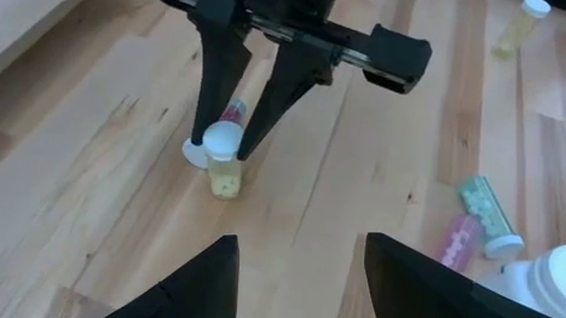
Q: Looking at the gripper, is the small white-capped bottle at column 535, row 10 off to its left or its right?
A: right
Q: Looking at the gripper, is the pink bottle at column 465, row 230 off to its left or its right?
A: right
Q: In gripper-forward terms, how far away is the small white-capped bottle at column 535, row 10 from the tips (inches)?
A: 13.1
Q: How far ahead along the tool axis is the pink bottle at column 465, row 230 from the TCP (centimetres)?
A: 17.1
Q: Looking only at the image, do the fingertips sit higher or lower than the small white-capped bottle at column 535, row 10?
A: lower
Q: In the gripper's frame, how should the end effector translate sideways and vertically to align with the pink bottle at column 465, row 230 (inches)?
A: right: 5.5, down: 3.1
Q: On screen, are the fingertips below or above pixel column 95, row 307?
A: above
